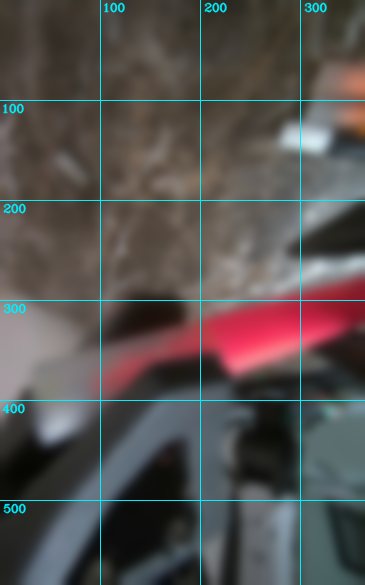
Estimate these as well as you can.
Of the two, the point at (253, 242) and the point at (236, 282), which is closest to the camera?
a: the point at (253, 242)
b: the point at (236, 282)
a
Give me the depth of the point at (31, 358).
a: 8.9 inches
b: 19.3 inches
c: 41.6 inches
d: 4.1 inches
b
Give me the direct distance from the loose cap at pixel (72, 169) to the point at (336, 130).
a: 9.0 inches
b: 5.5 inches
a
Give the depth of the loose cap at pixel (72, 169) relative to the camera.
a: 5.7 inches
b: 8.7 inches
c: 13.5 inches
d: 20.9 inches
b
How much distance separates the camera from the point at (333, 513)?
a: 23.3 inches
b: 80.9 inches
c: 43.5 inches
c
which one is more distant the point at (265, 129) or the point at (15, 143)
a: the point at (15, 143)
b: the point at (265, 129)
a
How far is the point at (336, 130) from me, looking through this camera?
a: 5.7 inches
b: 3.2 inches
a
